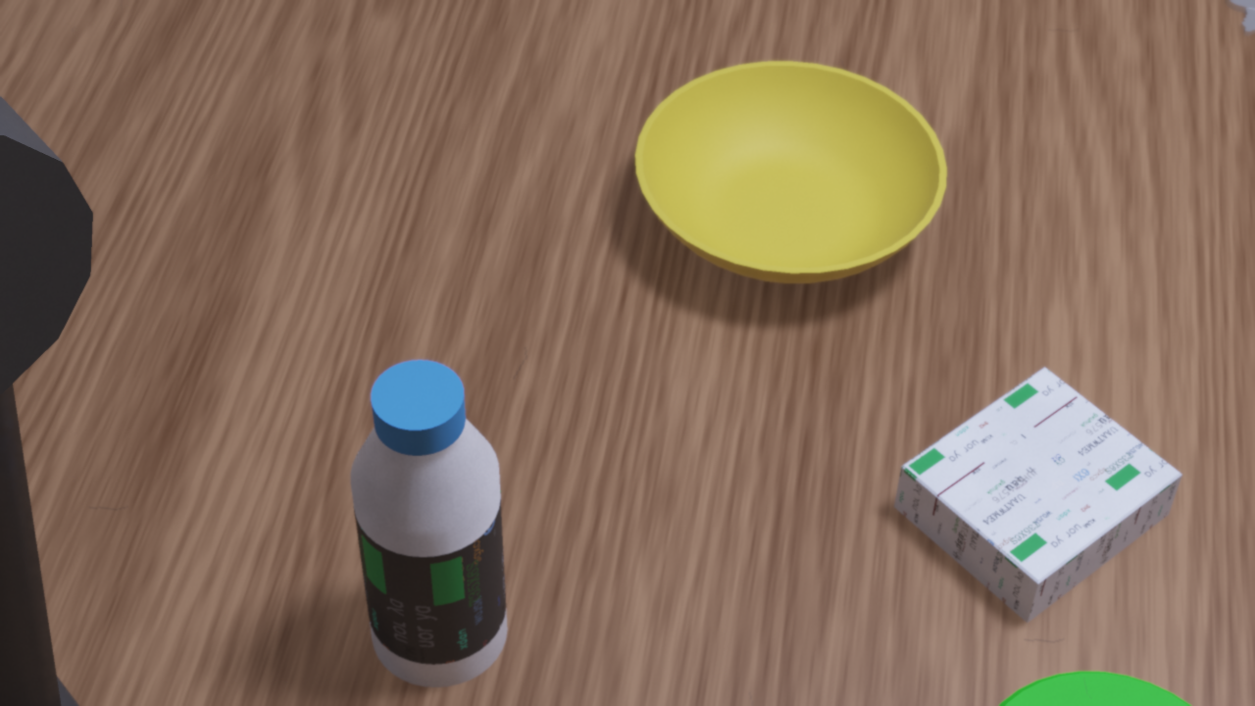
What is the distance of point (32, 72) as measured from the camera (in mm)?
972

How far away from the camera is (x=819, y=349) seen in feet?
2.82

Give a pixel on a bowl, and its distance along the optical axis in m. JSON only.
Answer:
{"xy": [790, 171], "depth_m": 0.927}

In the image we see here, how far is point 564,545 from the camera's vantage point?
2.591ft

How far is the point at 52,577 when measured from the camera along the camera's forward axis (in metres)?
0.78

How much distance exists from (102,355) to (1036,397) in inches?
15.02

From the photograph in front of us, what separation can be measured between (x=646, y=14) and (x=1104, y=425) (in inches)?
13.16

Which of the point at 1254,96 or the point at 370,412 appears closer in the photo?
the point at 370,412

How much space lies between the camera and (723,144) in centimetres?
92.9

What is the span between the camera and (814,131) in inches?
36.76

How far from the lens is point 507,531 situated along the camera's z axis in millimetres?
794

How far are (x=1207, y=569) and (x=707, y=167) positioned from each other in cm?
28.4

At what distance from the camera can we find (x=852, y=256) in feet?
2.91

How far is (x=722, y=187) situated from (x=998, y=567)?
0.24m

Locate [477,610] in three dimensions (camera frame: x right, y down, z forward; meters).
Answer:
(-0.052, 0.090, 0.721)

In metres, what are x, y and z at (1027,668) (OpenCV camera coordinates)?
(0.147, 0.116, 0.755)

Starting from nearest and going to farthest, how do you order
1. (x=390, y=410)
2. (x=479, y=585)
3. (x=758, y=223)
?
1. (x=390, y=410)
2. (x=479, y=585)
3. (x=758, y=223)

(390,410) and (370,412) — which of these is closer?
(390,410)
